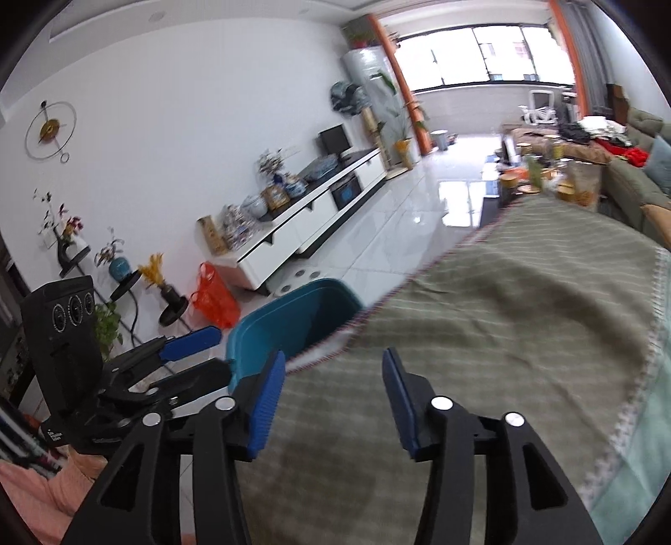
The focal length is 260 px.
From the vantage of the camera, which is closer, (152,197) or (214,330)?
(214,330)

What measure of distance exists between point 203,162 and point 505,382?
1.856 metres

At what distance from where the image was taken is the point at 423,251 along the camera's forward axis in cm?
145.8

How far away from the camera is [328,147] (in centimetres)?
222.5

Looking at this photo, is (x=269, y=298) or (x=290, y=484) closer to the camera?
(x=290, y=484)

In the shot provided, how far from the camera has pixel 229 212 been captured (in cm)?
157.3

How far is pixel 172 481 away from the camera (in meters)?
0.048

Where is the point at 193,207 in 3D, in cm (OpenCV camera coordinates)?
(-88.6, -52.2, 142.8)

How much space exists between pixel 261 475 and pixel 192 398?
0.074 meters

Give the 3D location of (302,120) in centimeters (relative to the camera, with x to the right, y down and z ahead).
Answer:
(-26.1, -156.9, 202.0)

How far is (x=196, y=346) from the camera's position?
0.186 metres

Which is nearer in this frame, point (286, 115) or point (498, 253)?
point (498, 253)

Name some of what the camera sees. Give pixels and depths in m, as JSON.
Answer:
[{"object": "cloth", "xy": [503, 302], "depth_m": 0.159}, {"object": "bin", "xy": [294, 319], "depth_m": 0.404}, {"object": "orange plastic bag", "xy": [214, 298], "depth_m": 1.452}, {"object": "white TV cabinet", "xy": [302, 218], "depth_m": 1.751}]

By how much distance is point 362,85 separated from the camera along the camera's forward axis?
2.273 metres

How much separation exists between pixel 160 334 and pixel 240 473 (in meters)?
1.519

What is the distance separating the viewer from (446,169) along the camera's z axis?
2.353 metres

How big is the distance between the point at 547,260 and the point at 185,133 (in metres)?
1.888

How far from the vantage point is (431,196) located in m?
1.976
